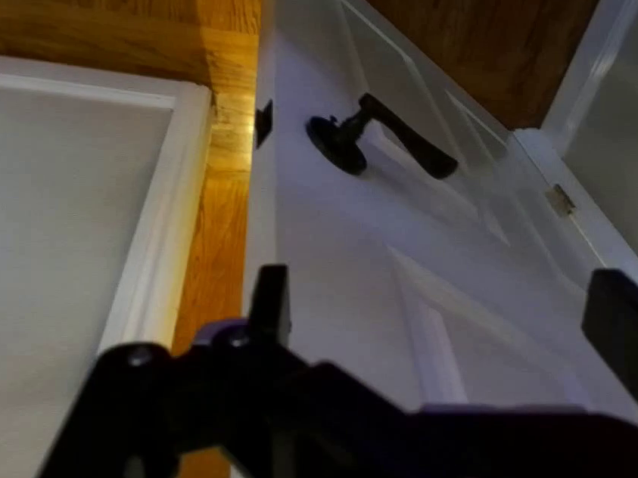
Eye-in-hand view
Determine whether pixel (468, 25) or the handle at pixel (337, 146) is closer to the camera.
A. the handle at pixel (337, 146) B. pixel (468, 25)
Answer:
A. the handle at pixel (337, 146)
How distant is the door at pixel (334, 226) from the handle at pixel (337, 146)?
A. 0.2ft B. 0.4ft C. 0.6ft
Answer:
B. 0.4ft
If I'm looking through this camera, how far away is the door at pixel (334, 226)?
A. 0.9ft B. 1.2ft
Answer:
B. 1.2ft
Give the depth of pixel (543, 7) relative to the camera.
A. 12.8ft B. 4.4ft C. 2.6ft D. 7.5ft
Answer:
B. 4.4ft
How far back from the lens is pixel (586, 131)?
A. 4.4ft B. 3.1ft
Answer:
A. 4.4ft
